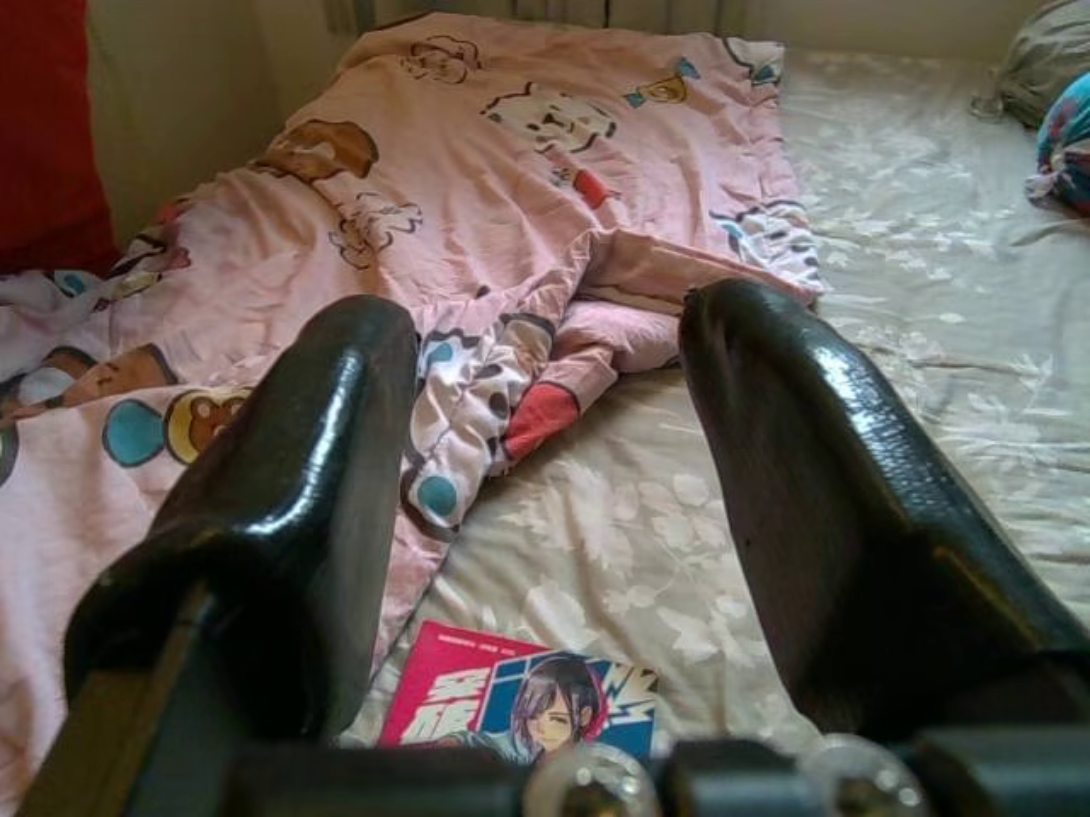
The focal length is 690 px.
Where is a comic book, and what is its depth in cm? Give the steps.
Location: (513, 698)
Edge pixels: (399, 683), (654, 713)
Size in the image = √((654 - 399)² + (713 - 683)²) = 257 px
Actual size ≈ 15.0 cm
Distance from the camera = focal length · actual size / size in the image = 690 · 15.0 / 257 = 40.3 cm
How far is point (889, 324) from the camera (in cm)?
69.0
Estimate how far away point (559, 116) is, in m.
0.96
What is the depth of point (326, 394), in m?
0.07
